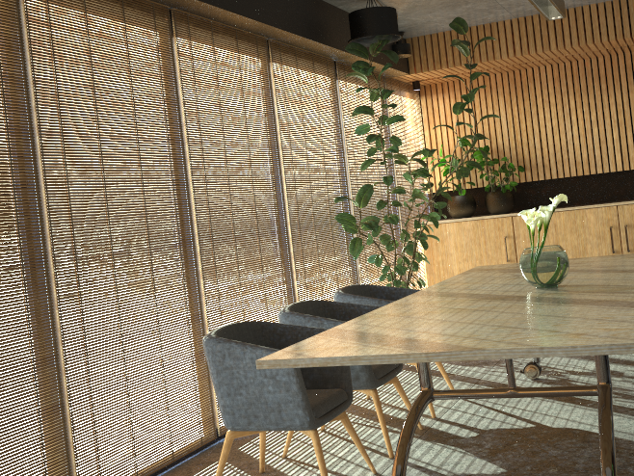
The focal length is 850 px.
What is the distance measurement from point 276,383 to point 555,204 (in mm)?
1949

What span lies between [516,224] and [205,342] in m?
6.40

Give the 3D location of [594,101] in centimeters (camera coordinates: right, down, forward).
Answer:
(345, -169, 1038)

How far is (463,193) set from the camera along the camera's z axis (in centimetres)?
1069

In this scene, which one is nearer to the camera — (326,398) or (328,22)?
(326,398)

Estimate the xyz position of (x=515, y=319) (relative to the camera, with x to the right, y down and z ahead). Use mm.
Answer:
(912, 375, 3900)

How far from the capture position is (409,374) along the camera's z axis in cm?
766

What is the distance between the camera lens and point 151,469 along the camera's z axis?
5379 mm

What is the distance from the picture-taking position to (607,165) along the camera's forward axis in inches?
407

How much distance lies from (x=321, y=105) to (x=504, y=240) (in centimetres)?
323

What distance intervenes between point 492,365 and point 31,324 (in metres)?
4.35

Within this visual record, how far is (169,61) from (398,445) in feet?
11.0

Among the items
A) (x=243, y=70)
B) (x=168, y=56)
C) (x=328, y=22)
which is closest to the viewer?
(x=168, y=56)

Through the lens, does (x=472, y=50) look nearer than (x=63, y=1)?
No

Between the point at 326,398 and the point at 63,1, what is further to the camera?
the point at 63,1

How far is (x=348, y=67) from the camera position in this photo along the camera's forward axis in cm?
900

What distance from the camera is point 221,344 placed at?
180 inches

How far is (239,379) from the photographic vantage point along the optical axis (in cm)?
454

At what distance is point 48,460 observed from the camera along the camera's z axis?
460 cm

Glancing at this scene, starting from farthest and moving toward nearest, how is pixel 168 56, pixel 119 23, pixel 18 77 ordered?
1. pixel 168 56
2. pixel 119 23
3. pixel 18 77

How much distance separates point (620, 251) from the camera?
976cm

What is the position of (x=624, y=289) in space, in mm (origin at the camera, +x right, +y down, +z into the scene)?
(1649, 277, 4500)

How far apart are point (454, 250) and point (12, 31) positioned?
6.95 meters
